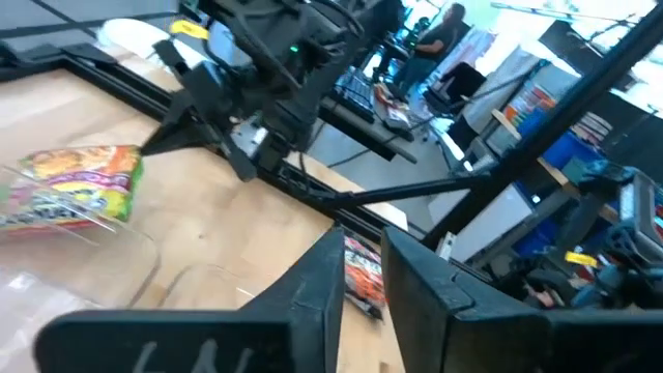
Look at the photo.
farther-by the spot at pixel [116, 121] vs the spot at pixel [34, 322]	237 millimetres
the spot at pixel [294, 357] distance to camera	36 millimetres
Euclidean the spot at pixel [116, 121]–the spot at pixel [644, 245]	825 millimetres
nearer to lens (the spot at pixel [385, 155] / the spot at pixel [644, 245])	the spot at pixel [644, 245]
the spot at pixel [218, 105] z distance from camera	351 millimetres
